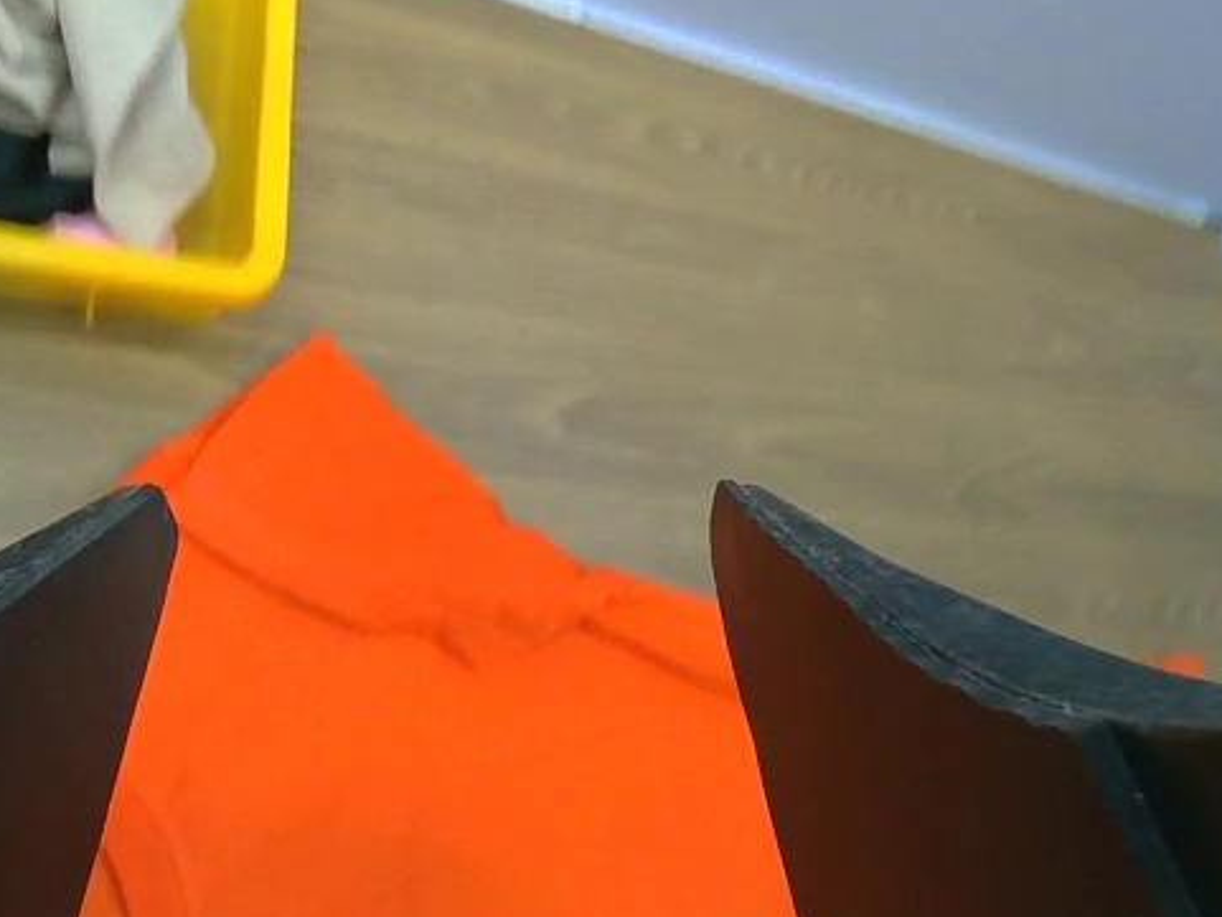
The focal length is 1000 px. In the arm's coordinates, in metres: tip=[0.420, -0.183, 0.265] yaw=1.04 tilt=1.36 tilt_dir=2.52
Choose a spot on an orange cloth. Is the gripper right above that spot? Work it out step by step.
Orange cloth: pixel (397, 763)
Spot straight below the gripper: (196, 714)
Error right in the image ≈ 0.075 m
Error up in the image ≈ -0.014 m
Image right, in the arm's axes = (cos(yaw), sin(yaw)) = (cos(1.04), sin(1.04)) = (0.506, 0.862)
Image up, in the arm's axes = (-sin(yaw), cos(yaw)) = (-0.862, 0.506)
Move = error right × image right + error up × image up = 0.075 × (0.506, 0.862) + (-0.014) × (-0.862, 0.506) = (0.050, 0.058) m
Target = tip + move = (0.420, -0.183) + (0.050, 0.058) = (0.470, -0.125) m
Length of the move = √(0.050² + 0.058²) = 0.077 m
Lined up (within 0.02 m)? 0.077 ≥ 0.02, so no
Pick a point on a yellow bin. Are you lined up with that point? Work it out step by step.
Yellow bin: pixel (257, 52)
Spot straight below the gripper: (196, 714)
Error right in the image ≈ -0.015 m (measured in the arm's xy plane; from this camera angle, the point appears right of the landing spot)
Error up in the image ≈ 0.244 m
Image right, in the arm's axes = (cos(yaw), sin(yaw)) = (cos(1.04), sin(1.04)) = (0.506, 0.862)
Image up, in the arm's axes = (-sin(yaw), cos(yaw)) = (-0.862, 0.506)
Move = error right × image right + error up × image up = -0.015 × (0.506, 0.862) + 0.244 × (-0.862, 0.506) = (-0.218, 0.111) m
Target = tip + move = (0.420, -0.183) + (-0.218, 0.111) = (0.202, -0.072) m
Length of the move = √((-0.218)² + 0.111²) = 0.245 m
Lined up (within 0.02 m)? 0.245 ≥ 0.02, so no
